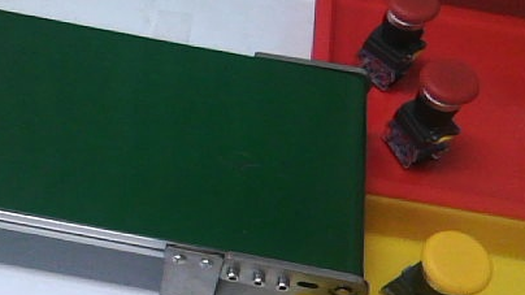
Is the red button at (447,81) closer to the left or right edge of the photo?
right

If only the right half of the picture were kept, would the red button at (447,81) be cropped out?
no

